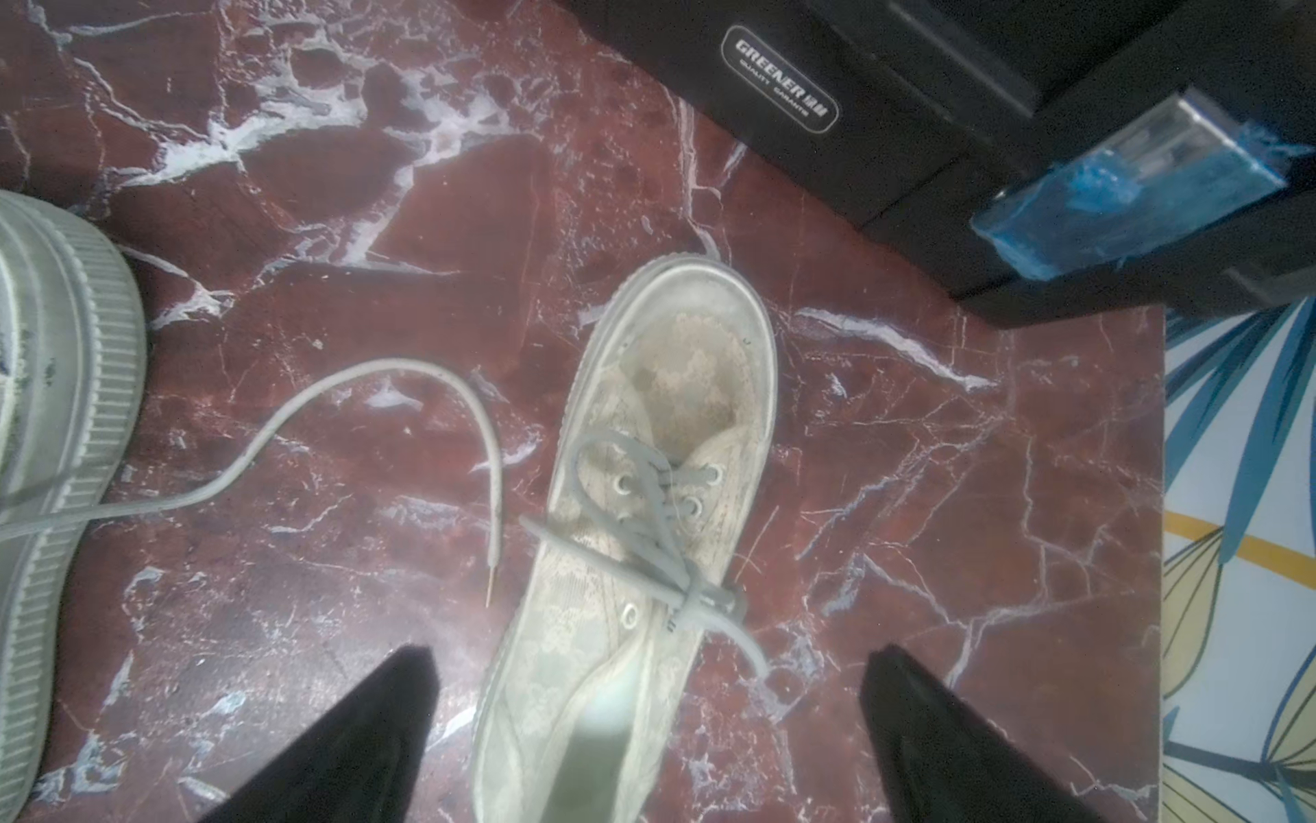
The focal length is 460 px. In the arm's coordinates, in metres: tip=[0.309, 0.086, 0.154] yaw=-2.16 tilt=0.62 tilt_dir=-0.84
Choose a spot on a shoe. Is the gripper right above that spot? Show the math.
Shoe: at (665, 441)
Going straight down, the gripper lands at: (612, 580)
Offset right in the image ≈ 0.023 m
Offset up in the image ≈ 0.050 m
Image right, in the arm's axes = (cos(yaw), sin(yaw)) = (cos(-2.16), sin(-2.16)) = (-0.556, -0.831)
Image up, in the arm's axes = (-sin(yaw), cos(yaw)) = (0.831, -0.556)
Move = offset right × image right + offset up × image up = 0.023 × (-0.556, -0.831) + 0.050 × (0.831, -0.556) = (0.029, -0.047) m
Target = tip + move = (0.309, 0.086) + (0.029, -0.047) = (0.338, 0.039) m
Length of the move = √(0.029² + (-0.047)²) = 0.055 m
Lined up (within 0.02 m)? 0.055 ≥ 0.02, so no
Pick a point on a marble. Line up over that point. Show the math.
Marble: at (363, 178)
Going straight down, the gripper lands at: (612, 580)
Offset right in the image ≈ -0.122 m
Offset up in the image ≈ 0.172 m
Image right, in the arm's axes = (cos(yaw), sin(yaw)) = (cos(-2.16), sin(-2.16)) = (-0.556, -0.831)
Image up, in the arm's axes = (-sin(yaw), cos(yaw)) = (0.831, -0.556)
Move = offset right × image right + offset up × image up = -0.122 × (-0.556, -0.831) + 0.172 × (0.831, -0.556) = (0.211, 0.006) m
Target = tip + move = (0.309, 0.086) + (0.211, 0.006) = (0.520, 0.092) m
Length of the move = √(0.211² + 0.006²) = 0.211 m
Lined up already (within 0.02 m)? 0.211 ≥ 0.02, so no
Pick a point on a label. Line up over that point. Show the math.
Label: at (751, 58)
Going straight down, the gripper lands at: (612, 580)
Offset right in the image ≈ 0.058 m
Offset up in the image ≈ 0.208 m
Image right, in the arm's axes = (cos(yaw), sin(yaw)) = (cos(-2.16), sin(-2.16)) = (-0.556, -0.831)
Image up, in the arm's axes = (-sin(yaw), cos(yaw)) = (0.831, -0.556)
Move = offset right × image right + offset up × image up = 0.058 × (-0.556, -0.831) + 0.208 × (0.831, -0.556) = (0.141, -0.164) m
Target = tip + move = (0.309, 0.086) + (0.141, -0.164) = (0.450, -0.078) m
Length of the move = √(0.141² + (-0.164)²) = 0.216 m
Lined up already (within 0.02 m)? 0.216 ≥ 0.02, so no
